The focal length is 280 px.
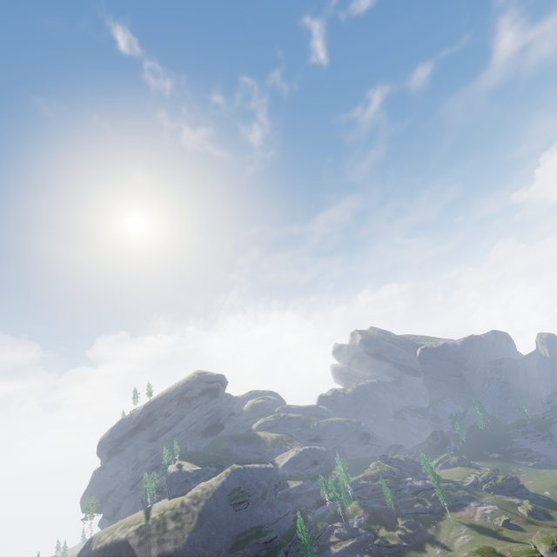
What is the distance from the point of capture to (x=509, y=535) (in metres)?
72.8

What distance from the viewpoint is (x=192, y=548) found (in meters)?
76.9

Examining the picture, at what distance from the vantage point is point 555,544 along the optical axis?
4253 cm

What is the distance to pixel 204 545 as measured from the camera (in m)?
78.6

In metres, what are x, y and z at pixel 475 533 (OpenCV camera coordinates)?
(53.48, 69.30, 75.56)

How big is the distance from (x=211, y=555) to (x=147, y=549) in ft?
57.6

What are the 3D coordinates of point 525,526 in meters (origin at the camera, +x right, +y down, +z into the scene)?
(66.83, 67.30, 75.44)

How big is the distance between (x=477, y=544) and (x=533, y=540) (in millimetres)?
38296

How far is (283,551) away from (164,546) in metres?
32.9

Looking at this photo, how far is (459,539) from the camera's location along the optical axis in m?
75.6

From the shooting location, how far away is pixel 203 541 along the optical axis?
7912cm

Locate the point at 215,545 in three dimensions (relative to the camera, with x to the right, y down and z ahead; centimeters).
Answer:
(-1805, 7633, 7969)

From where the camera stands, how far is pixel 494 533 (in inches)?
2923

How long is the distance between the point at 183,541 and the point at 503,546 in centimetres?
8207

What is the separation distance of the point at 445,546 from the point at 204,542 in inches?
2603

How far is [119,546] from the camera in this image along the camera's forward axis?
78.6 metres

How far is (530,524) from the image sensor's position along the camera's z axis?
252 ft
